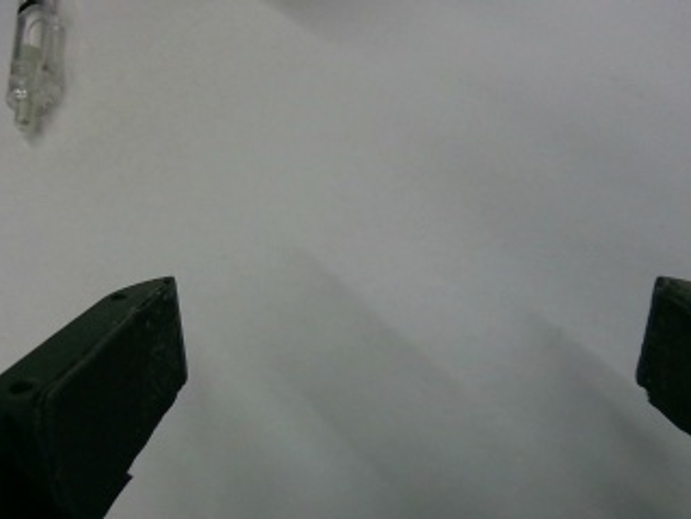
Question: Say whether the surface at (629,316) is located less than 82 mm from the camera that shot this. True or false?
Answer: False.

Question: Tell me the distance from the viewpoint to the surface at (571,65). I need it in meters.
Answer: 0.154 m.

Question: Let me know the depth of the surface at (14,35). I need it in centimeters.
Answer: 19.9 cm.

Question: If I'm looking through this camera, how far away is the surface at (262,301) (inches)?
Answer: 5.2 in.

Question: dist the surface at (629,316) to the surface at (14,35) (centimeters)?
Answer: 24.9 cm.

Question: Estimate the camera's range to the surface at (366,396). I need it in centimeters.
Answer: 11.8 cm.

